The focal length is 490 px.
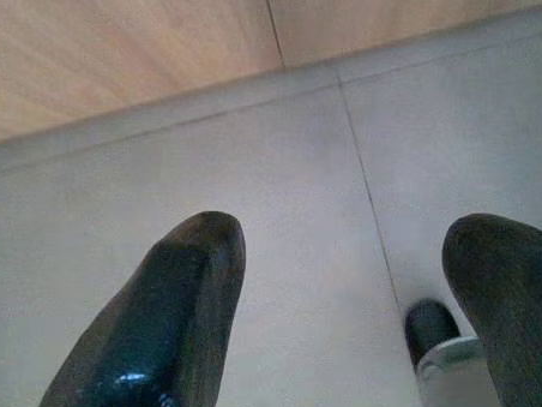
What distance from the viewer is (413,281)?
2.025 ft

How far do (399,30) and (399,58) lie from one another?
0.04m

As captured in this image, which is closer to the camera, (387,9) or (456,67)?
(387,9)

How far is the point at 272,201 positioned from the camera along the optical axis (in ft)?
2.11

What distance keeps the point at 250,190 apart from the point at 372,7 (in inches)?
10.68

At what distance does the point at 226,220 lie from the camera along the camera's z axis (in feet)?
0.32

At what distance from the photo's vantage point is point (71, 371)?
6.2cm

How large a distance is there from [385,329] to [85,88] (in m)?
0.47

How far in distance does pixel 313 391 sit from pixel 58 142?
1.536 ft

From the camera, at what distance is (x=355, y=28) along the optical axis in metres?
0.57

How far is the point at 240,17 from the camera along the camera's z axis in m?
0.48

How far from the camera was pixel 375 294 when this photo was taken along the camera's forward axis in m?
0.62

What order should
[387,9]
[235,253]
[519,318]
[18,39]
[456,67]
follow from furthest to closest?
[456,67]
[387,9]
[18,39]
[235,253]
[519,318]

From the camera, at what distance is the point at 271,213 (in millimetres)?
643

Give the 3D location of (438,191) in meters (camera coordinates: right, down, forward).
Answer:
(0.221, -0.016, 0.625)

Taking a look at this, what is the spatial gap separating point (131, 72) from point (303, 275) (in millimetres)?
320

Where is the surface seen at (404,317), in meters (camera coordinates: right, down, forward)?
(0.172, 0.147, 0.615)

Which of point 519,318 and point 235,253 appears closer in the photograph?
point 519,318

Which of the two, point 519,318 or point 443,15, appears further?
point 443,15

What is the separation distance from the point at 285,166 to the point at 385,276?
19.5 centimetres

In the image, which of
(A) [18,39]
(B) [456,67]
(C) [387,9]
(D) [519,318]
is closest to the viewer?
(D) [519,318]

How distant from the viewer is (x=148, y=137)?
663 mm

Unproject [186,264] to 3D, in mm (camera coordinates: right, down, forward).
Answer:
(-12, 9, 71)
